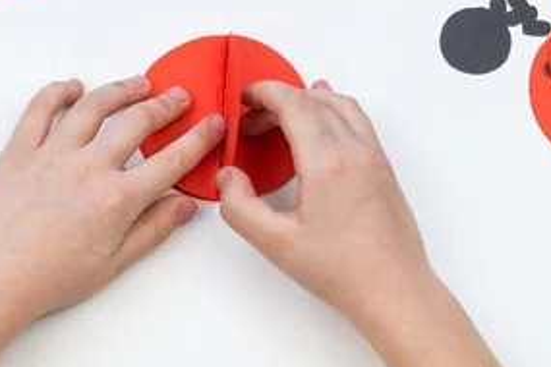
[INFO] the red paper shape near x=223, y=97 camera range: 69.1 cm
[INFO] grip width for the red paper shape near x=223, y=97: 7.7 cm
